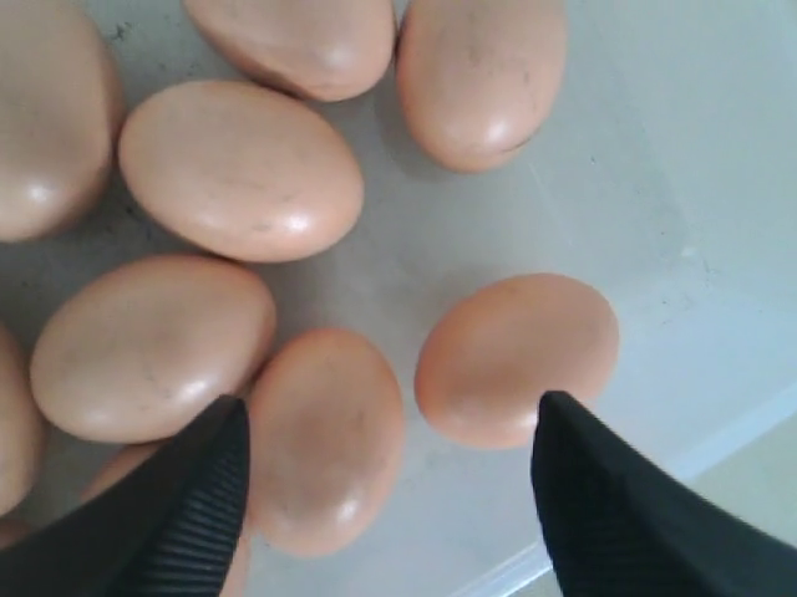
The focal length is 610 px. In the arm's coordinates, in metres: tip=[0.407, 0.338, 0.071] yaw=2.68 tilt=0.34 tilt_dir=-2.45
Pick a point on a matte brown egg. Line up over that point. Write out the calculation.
Matte brown egg: pixel (169, 332)
Spot straight below the gripper: (379, 407)
Gap right in the picture ≈ -0.046 m
Gap up in the picture ≈ 0.018 m
Picture right, in the arm's axes = (cos(yaw), sin(yaw)) = (cos(2.68), sin(2.68)) = (-0.895, 0.445)
Picture up, in the arm's axes = (-sin(yaw), cos(yaw)) = (-0.445, -0.895)
Move = gap right × picture right + gap up × picture up = -0.046 × (-0.895, 0.445) + 0.018 × (-0.445, -0.895) = (0.033, -0.037) m
New position = tip + move = (0.407, 0.338) + (0.033, -0.037) = (0.440, 0.301) m
Distance to move = √(0.033² + (-0.037)²) = 0.050 m
Lined up to begin with (within 0.02 m)? 0.050 ≥ 0.02, so no
